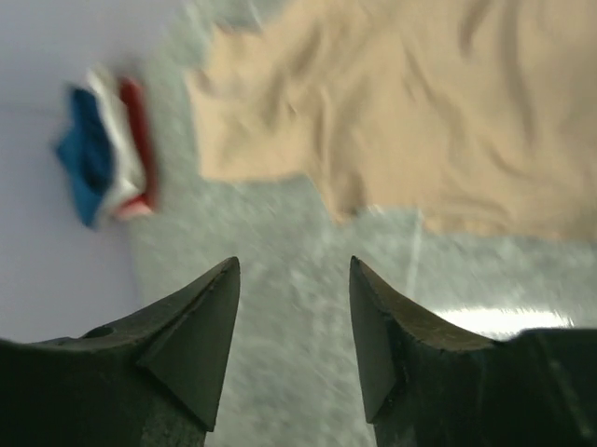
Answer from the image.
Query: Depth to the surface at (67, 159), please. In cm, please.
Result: About 72 cm.
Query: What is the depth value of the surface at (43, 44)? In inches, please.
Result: The camera is 23 in from the surface at (43, 44).
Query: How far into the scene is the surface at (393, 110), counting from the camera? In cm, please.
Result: I'd say 31 cm.
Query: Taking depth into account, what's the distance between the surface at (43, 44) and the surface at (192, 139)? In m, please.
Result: The distance is about 0.29 m.
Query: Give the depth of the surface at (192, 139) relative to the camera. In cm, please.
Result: The depth is 56 cm.
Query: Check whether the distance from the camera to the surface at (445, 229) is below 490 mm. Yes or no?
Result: yes
